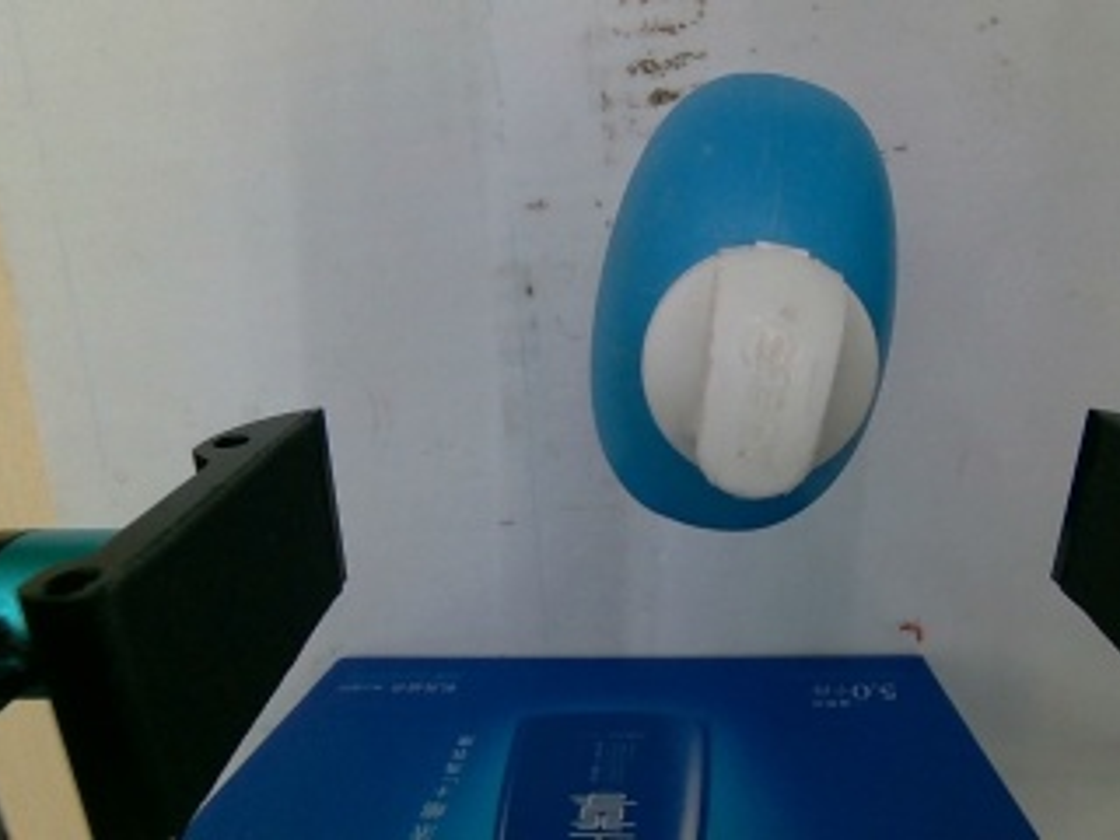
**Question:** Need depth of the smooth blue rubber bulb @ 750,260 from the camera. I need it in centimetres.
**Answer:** Around 10 cm.

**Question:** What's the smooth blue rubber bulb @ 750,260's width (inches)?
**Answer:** Around 2 in across.

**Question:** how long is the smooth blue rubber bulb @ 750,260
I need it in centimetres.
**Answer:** Around 8 cm, longest side.

